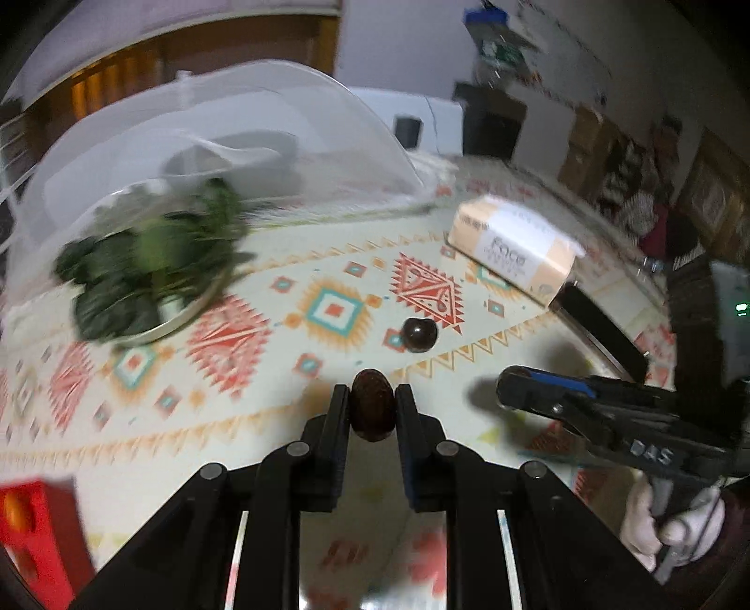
- the dark fruit located at [417, 331] - width: 2.8 centimeters
